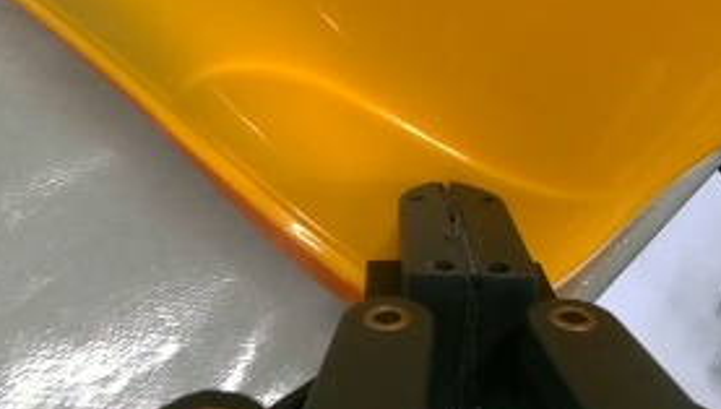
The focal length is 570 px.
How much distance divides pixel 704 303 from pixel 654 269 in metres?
0.05

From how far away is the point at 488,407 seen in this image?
0.09 metres

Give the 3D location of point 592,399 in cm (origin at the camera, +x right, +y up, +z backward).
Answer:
(2.6, -2.2, -5.9)

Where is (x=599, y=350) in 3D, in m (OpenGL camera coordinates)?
(0.030, -0.018, -0.068)

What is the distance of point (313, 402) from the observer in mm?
61

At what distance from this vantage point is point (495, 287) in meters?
0.08

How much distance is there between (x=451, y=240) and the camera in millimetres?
97

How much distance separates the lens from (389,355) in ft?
0.23

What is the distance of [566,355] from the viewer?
68mm

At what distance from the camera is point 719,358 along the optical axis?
0.41m

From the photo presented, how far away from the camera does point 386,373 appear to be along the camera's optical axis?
6.5 centimetres

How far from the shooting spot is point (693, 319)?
413mm

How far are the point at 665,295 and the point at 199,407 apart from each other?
43.5 cm

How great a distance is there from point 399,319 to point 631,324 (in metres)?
0.37

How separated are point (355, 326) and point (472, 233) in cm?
3.4

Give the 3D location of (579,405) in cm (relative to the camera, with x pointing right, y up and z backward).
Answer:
(2.4, -2.2, -5.9)
